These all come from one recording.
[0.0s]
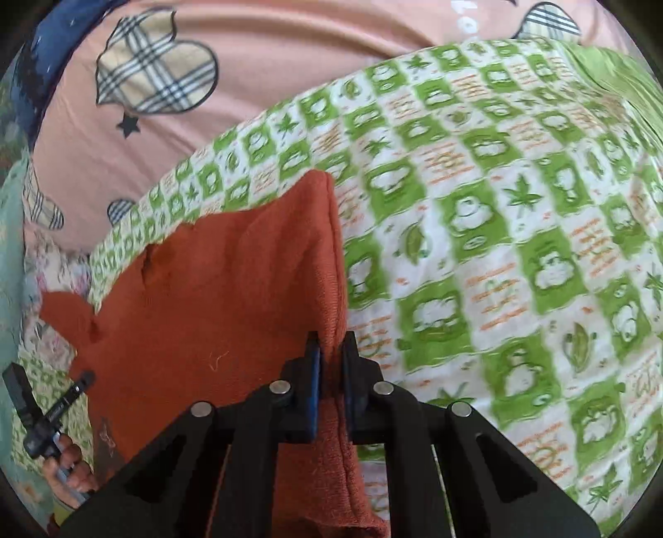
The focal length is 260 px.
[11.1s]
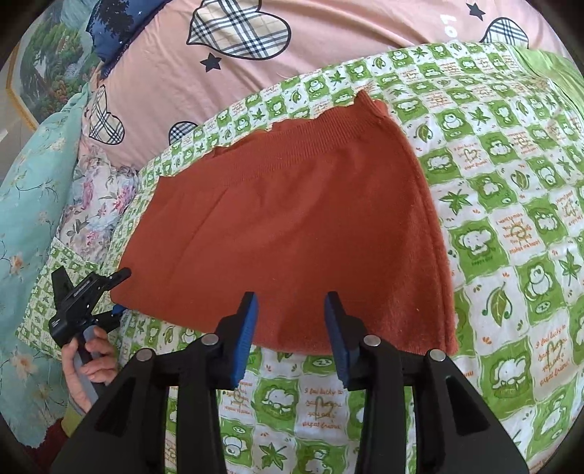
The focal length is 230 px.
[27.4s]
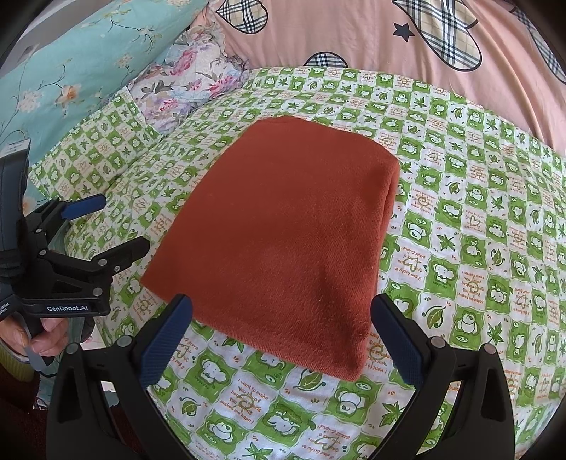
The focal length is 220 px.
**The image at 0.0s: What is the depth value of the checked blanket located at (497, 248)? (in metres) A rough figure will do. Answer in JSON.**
{"value_m": 0.12}

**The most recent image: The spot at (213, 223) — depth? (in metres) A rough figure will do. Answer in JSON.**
{"value_m": 0.23}

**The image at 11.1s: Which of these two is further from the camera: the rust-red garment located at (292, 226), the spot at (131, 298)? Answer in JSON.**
{"value": "spot at (131, 298)"}

